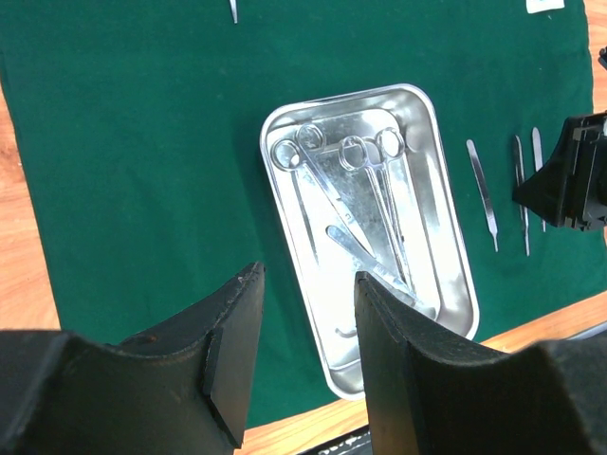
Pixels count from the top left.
Prompt: What distance separates the tray seen at [276, 190] from the camera? No need to be exact.
Response: about 0.28m

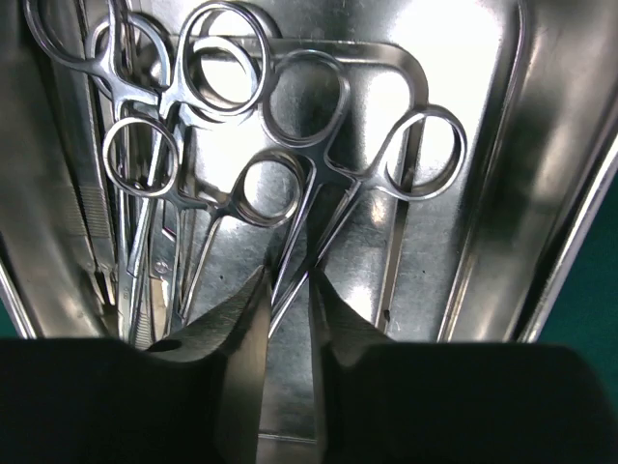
Prompt: What distance separates the surface at [338, 272] from the camera? No need to be exact.
Response: about 0.15m

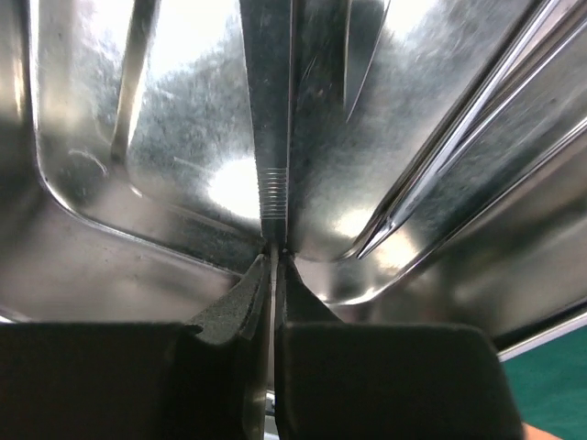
Prompt: What distance separates the thin steel strip seen at [273, 196] from the camera? No need to be exact.
Response: about 0.12m

